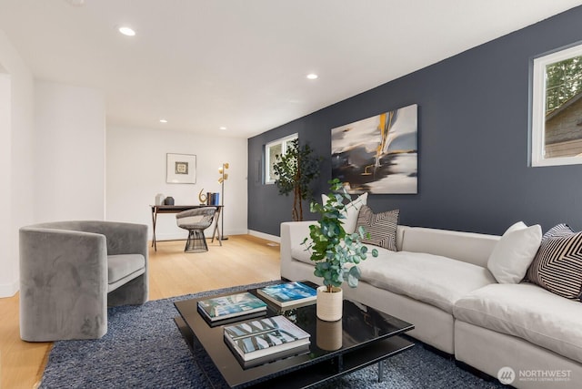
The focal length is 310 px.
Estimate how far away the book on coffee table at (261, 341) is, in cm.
127.0
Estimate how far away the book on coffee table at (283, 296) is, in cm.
184.6
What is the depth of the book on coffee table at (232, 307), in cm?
164.5
